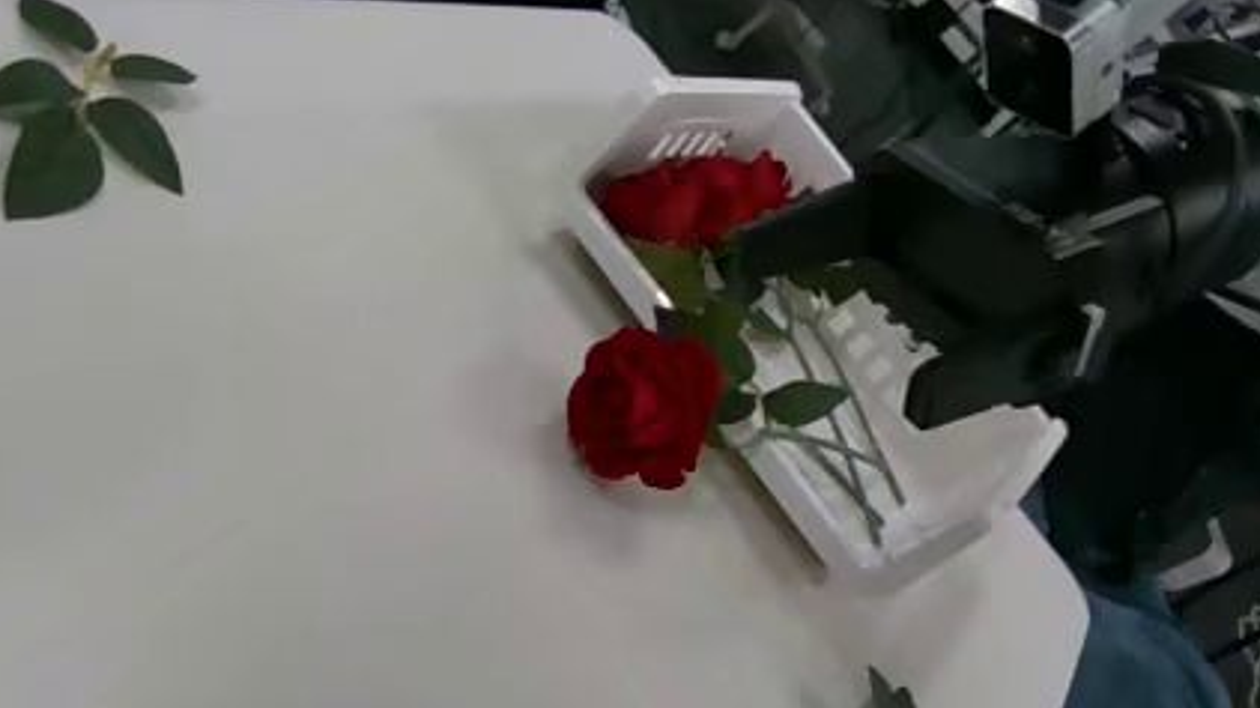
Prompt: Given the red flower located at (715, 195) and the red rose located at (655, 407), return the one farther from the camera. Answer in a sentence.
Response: Of the red flower located at (715, 195) and the red rose located at (655, 407), the one sitting further away is the red flower.

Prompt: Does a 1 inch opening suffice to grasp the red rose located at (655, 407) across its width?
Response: no

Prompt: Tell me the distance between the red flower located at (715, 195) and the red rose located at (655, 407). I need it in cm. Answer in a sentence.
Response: Measured in 3D, the distance from the red flower located at (715, 195) to the red rose located at (655, 407) is 24.9 centimetres.

